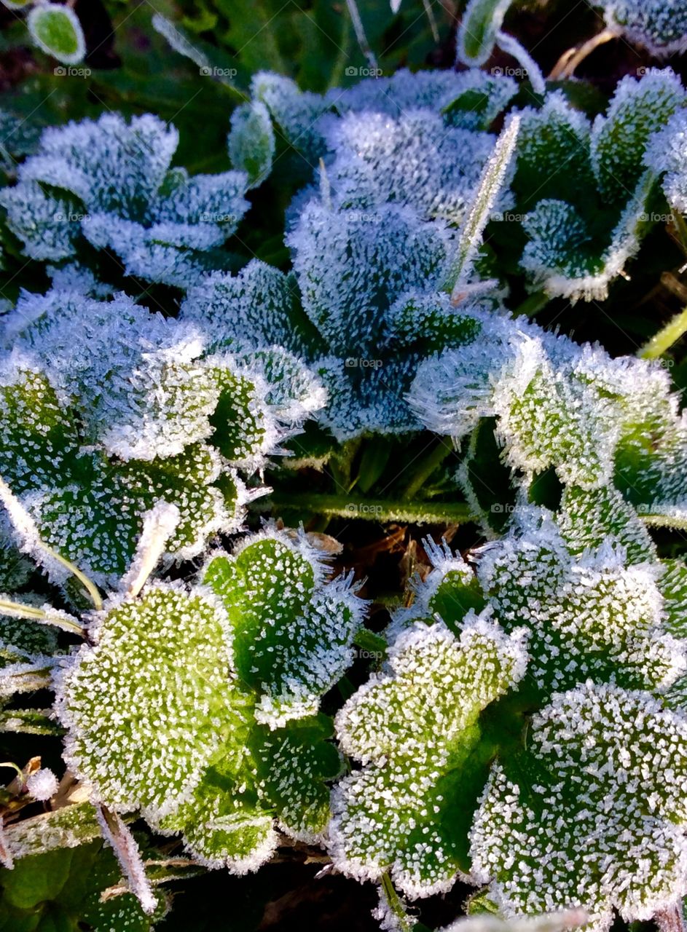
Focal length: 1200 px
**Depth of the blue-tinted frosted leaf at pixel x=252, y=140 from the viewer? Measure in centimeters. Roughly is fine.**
22

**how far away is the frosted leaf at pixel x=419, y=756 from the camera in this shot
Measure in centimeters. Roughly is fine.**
17

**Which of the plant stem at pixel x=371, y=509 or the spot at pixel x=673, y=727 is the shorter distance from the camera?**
spot at pixel x=673, y=727

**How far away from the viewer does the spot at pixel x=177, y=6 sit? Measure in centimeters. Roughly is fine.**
25

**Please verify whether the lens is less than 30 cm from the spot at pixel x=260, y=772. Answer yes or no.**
Yes.

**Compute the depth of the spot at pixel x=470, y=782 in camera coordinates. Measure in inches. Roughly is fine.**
7

